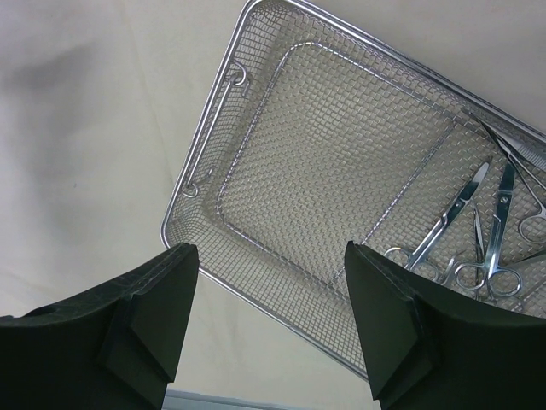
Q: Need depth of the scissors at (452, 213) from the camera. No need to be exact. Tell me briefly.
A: Close to 30 cm.
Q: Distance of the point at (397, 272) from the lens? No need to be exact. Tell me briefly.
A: 10 cm.
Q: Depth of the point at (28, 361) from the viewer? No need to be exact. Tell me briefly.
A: Somewhere near 5 cm.
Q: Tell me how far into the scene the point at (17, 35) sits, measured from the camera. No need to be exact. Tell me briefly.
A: About 38 cm.
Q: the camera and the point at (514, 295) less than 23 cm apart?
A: no
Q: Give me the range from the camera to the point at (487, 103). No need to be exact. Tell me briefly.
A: Roughly 21 cm from the viewpoint.
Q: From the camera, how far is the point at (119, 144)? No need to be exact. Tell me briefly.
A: The point at (119, 144) sits about 39 cm away.
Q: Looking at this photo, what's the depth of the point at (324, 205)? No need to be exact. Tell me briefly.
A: 34 cm from the camera.
